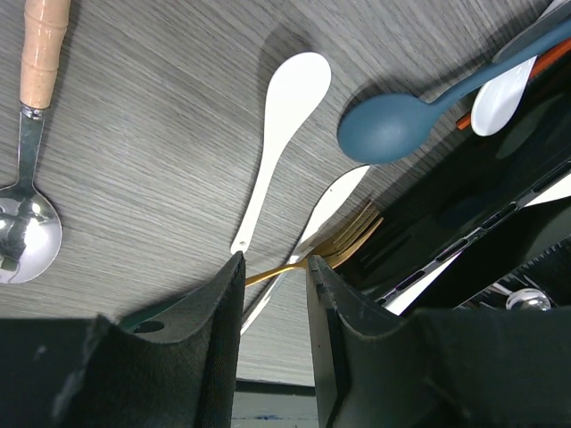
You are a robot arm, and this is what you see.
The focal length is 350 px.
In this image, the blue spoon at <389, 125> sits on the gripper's right.
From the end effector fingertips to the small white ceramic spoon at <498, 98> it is 13 cm.
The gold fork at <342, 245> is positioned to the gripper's right.
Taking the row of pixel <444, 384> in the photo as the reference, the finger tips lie above it.
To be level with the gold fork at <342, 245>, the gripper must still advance 4 cm.
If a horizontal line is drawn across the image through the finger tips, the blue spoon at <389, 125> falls above it.
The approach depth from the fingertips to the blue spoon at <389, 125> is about 5 cm.
